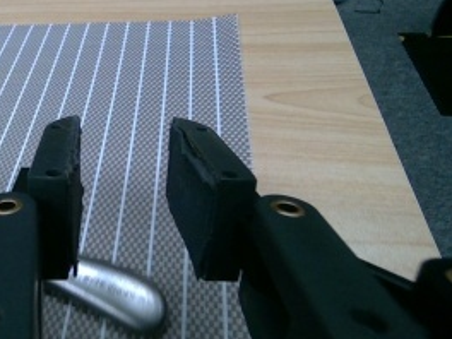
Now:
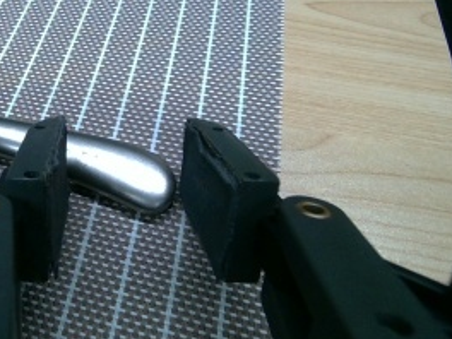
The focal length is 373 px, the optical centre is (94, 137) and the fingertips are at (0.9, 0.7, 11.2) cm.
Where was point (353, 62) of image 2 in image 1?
[310, 144]
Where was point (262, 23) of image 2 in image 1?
[230, 106]
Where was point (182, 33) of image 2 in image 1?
[166, 118]
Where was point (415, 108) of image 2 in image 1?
[366, 180]
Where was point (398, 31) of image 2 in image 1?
[342, 113]
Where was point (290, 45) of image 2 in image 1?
[255, 134]
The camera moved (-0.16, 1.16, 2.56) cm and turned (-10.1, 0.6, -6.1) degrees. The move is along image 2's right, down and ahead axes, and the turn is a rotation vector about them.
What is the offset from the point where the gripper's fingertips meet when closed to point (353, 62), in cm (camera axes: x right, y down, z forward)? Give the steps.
Match in image 1: (310, 144)
Lens distortion: small
Corrected for the turn = (310, 144) rotated by (10.1, -0.6, 6.1) degrees = (308, 101)
Parallax in x = 308 − 353 = -45 px
Pixels from centre = 308 − 94 = 214 px
Depth = (focal length × move right − pixels from centre × move ahead) ÷ parallax = (373 × (-0.16) − 214 × 2.56) ÷ (-45) = (-59.68 − 547.84) ÷ (-45) = -607.52 ÷ (-45) = 13.5 cm
Right of the camera = (x − centre x) × depth ÷ focal length = (353 − 94) × 13.5 ÷ 373 = 9.4 cm
Down from the camera = (y − centre y) × depth ÷ focal length = (62 − 137) × 13.5 ÷ 373 = -2.7 cm
From the fingertips = (right, down, depth) − fingertips = (9.4, -2.7, 13.5) − (0.9, 0.7, 11.2) = (8.5, -3.4, 2.3) cm
Is that point where the fingertips would close? no
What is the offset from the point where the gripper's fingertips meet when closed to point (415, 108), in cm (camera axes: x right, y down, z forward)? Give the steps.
Match in image 1: (366, 180)
Lens distortion: small
Corrected for the turn = (366, 180) rotated by (10.1, -0.6, 6.1) degrees = (355, 142)
Parallax in x = 355 − 415 = -60 px
Pixels from centre = 355 − 94 = 261 px
Depth = (focal length × move right − pixels from centre × move ahead) ÷ parallax = (373 × (-0.16) − 261 × 2.56) ÷ (-60) = (-59.68 − 668.16) ÷ (-60) = -727.84 ÷ (-60) = 12.1 cm
Right of the camera = (x − centre x) × depth ÷ focal length = (415 − 94) × 12.1 ÷ 373 = 10.4 cm
Down from the camera = (y − centre y) × depth ÷ focal length = (108 − 137) × 12.1 ÷ 373 = -0.9 cm
From the fingertips = (right, down, depth) − fingertips = (10.4, -0.9, 12.1) − (0.9, 0.7, 11.2) = (9.5, -1.6, 0.9) cm
Is that point where the fingertips would close? no
